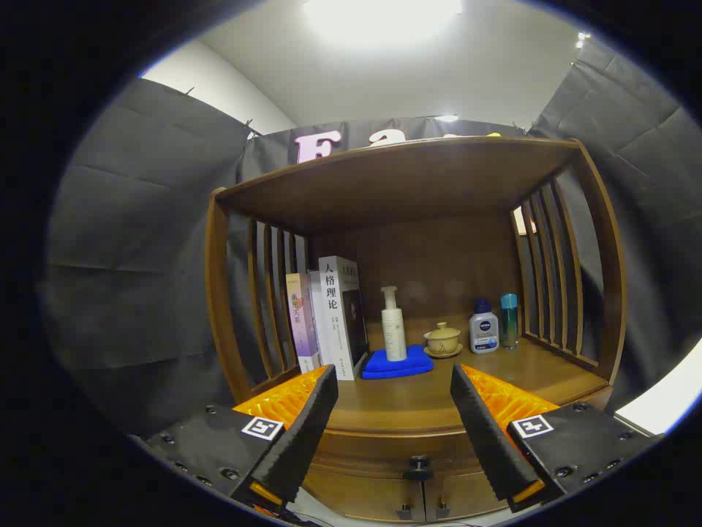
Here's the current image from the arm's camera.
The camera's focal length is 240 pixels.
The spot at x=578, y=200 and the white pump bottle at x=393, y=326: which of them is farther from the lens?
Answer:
the spot at x=578, y=200
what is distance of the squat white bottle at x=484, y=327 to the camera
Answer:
about 43.3 cm
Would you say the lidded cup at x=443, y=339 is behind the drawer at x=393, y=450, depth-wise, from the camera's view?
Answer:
yes
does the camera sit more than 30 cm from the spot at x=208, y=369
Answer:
yes
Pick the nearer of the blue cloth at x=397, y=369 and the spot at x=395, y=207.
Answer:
the blue cloth at x=397, y=369
